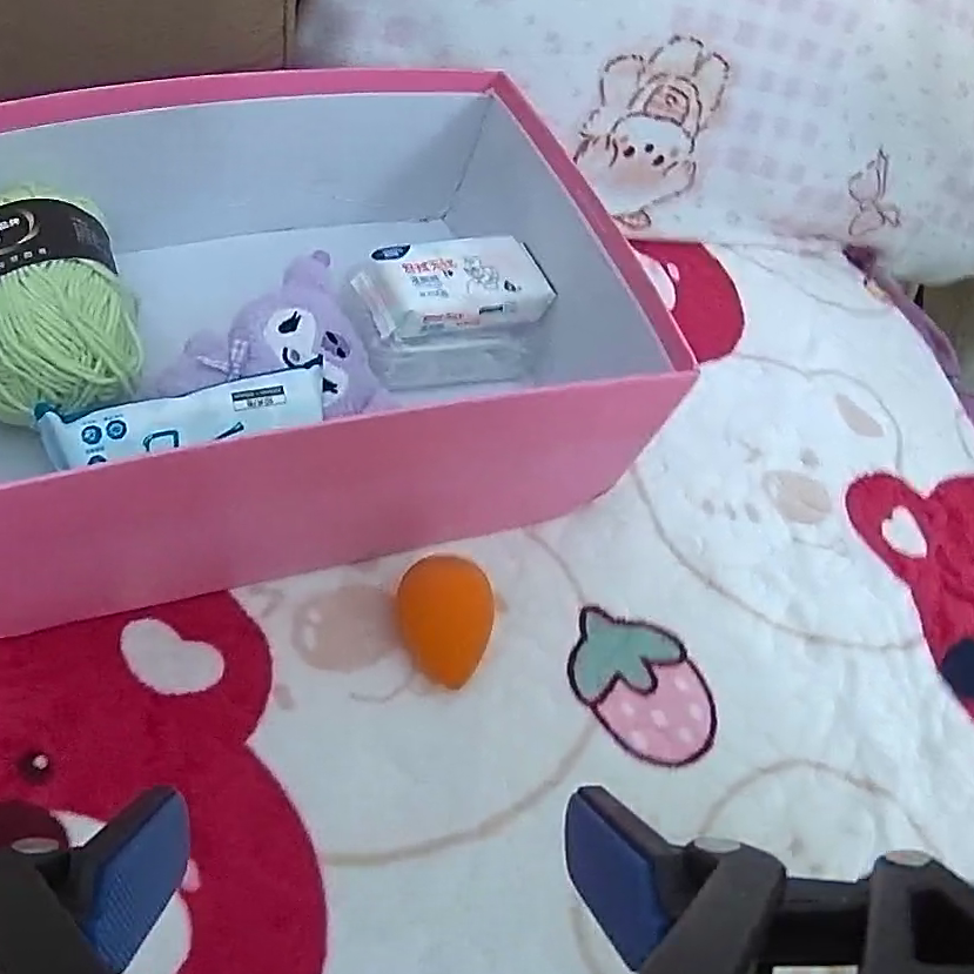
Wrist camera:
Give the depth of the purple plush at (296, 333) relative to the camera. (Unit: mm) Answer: 370 mm.
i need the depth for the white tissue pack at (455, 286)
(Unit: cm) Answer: The depth is 38.0 cm.
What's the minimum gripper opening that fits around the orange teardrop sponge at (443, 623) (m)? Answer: I'd put it at 0.040 m.
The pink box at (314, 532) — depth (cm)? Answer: I'd say 33.6 cm.
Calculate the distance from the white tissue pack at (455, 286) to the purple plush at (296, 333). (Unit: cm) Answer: Straight line: 7.6 cm.
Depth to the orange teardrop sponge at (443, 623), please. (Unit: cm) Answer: About 34.3 cm from the camera.
